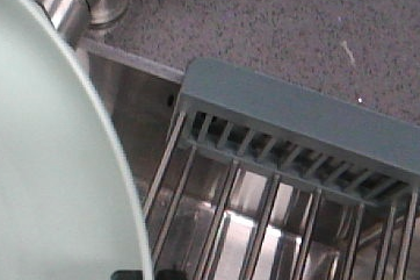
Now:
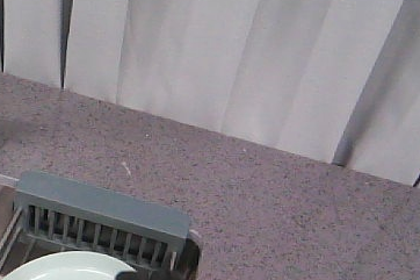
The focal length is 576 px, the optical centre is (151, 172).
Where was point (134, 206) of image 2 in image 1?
[362, 123]
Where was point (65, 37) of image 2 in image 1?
out of view
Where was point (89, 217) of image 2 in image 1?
[290, 138]
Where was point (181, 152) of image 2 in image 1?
out of view
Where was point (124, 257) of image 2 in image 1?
[329, 186]
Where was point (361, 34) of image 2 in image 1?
out of view
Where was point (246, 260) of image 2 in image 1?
out of view
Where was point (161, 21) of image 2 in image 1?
out of view
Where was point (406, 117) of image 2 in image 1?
out of view
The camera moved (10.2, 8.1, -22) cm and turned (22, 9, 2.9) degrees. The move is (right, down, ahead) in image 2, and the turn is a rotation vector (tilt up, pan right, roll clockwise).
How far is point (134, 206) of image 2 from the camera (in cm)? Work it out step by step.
In image 1: (362, 123)
Lens distortion: small
Corrected for the turn = (362, 123) rotated by (-22, -9, -2.9) degrees = (272, 339)
Disparity in x = 272 - 134 = 138 px
Pixels from centre = 272 - 151 = 121 px
Depth = (focal length * move right - pixels from centre * move ahead) / disparity = (576 * 10.2 - 121 * (-22)) / 138 = (5875.2 - (-2662)) / 138 = 8537.2 / 138 = 61.9 cm
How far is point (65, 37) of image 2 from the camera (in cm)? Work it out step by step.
In image 1: out of view, so can't triangulate
Estimated depth: about 70.1 cm
